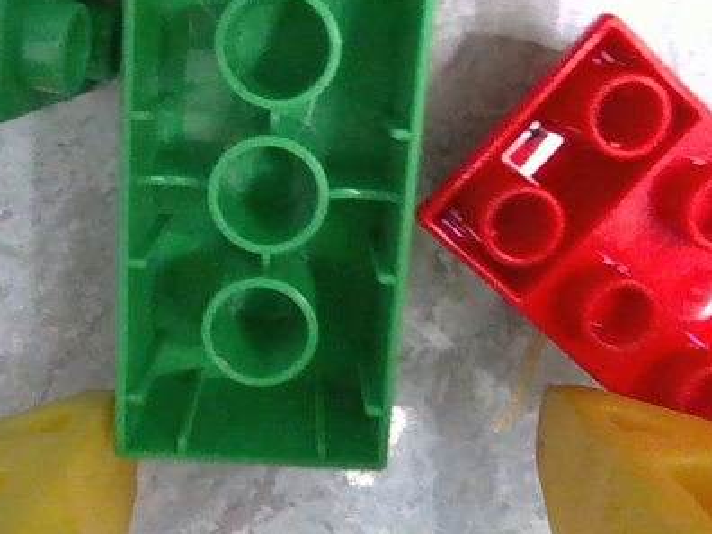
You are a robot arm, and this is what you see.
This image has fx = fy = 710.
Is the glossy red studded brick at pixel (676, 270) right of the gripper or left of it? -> right
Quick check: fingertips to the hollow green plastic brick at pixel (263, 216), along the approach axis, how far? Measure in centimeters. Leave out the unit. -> 1.1
